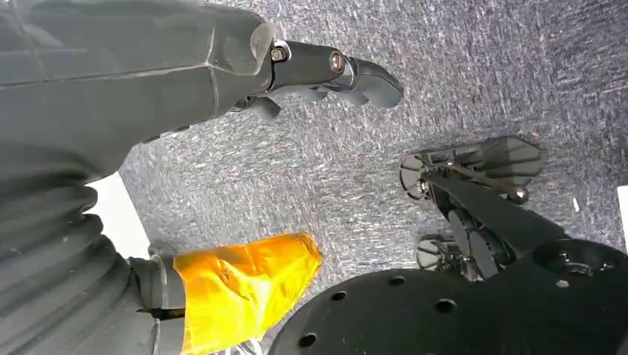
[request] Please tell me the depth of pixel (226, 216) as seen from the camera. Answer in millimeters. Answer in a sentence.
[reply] From the viewpoint of this photo, pixel (226, 216) is 953 mm away.
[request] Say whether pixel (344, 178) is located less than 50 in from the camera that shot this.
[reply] yes
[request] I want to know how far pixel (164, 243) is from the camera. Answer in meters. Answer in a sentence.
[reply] The range from the camera to pixel (164, 243) is 1.168 m.
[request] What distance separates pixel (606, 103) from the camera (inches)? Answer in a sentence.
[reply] The camera sees pixel (606, 103) at a depth of 18.2 in.
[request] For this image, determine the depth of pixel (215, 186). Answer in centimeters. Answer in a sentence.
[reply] Relative to the camera, pixel (215, 186) sits at a depth of 92.8 cm.
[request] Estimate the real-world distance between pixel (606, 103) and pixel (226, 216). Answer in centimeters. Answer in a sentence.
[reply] The distance from pixel (606, 103) to pixel (226, 216) is 88.6 cm.
